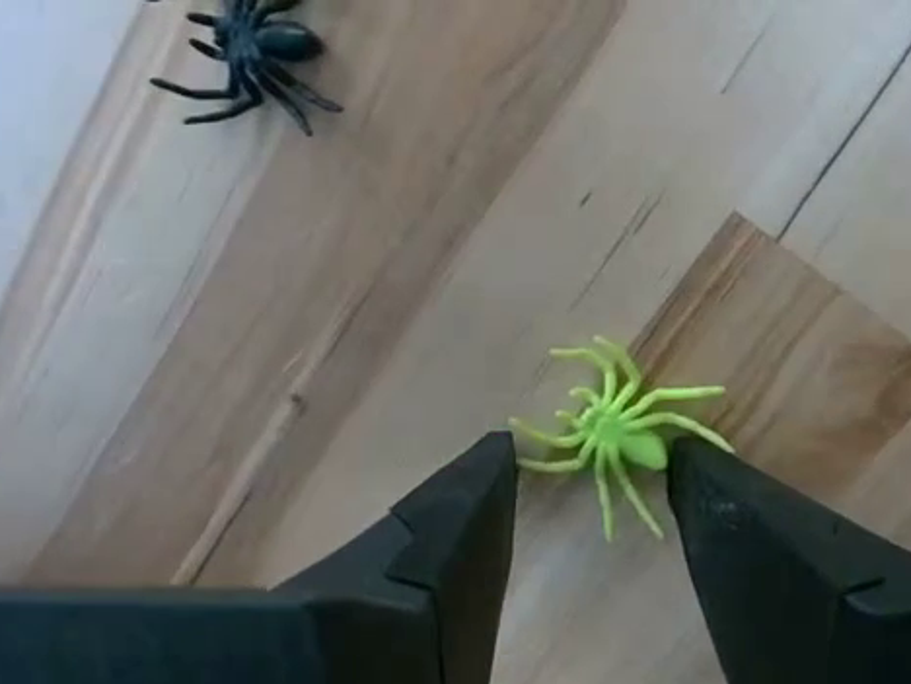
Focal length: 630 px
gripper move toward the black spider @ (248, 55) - left 5.5 centimetres, up 6.5 centimetres, forward 0.4 centimetres
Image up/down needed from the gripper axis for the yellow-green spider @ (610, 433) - up
